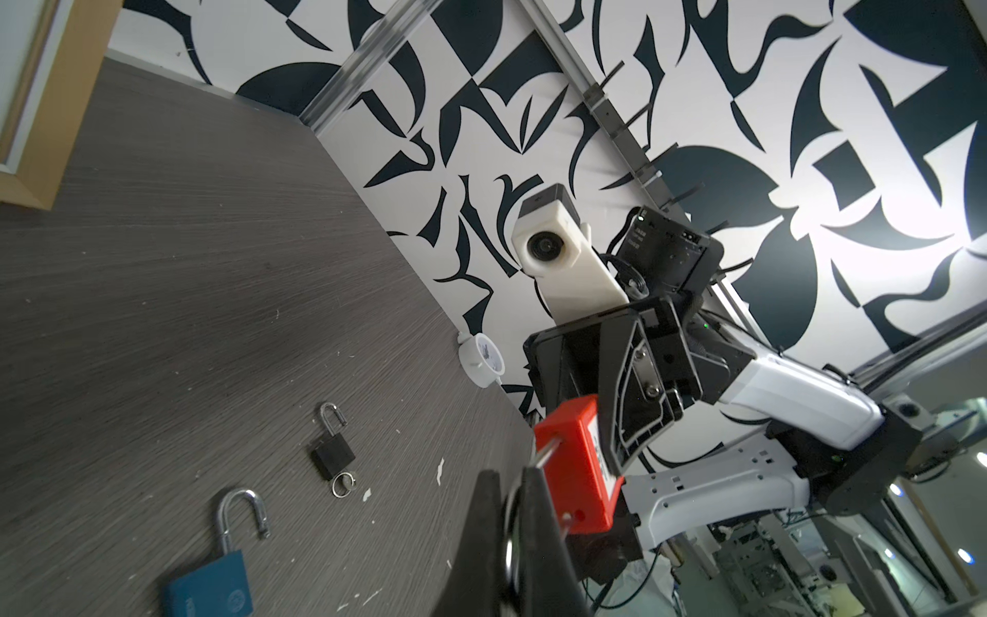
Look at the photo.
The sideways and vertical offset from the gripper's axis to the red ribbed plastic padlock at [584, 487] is 3.0 cm to the right and 3.0 cm down.
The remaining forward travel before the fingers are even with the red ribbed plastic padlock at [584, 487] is 2.3 cm.
